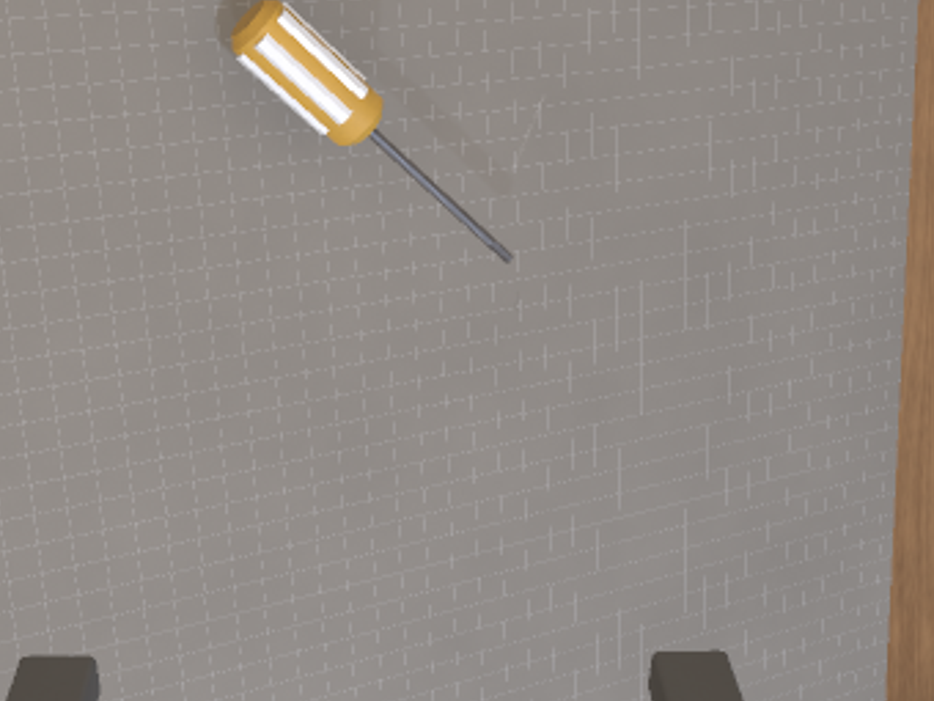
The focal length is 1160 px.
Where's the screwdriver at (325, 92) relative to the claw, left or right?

left

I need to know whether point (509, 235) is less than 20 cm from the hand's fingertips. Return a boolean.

False

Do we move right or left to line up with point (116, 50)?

left

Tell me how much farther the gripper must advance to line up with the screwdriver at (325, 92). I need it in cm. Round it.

22

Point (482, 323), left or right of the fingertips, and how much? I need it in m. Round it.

right: 0.04

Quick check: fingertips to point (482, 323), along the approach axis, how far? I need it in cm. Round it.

24

